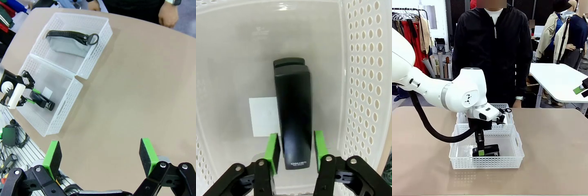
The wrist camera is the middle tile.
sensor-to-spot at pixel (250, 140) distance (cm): 18.3
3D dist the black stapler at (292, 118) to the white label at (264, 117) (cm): 5.6
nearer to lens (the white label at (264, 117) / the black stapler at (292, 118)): black stapler
